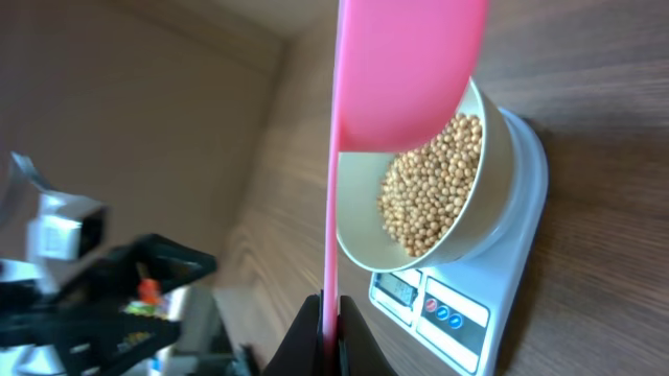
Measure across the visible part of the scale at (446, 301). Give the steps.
Actual span ~ 17.9 cm
Opposite edges: (419, 341), (547, 175)
Span in pixels = sqrt((547 - 419)**2 + (341 - 175)**2) = 210 px
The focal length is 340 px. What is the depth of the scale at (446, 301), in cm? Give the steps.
Depth = focal length * actual span / span in pixels = 340 * 17.9 / 210 = 29.0 cm
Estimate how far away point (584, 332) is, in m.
0.215
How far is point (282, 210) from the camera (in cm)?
69.9
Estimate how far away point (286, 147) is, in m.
0.772
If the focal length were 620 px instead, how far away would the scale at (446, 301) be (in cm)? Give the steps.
Depth = focal length * actual span / span in pixels = 620 * 17.9 / 210 = 52.8 cm
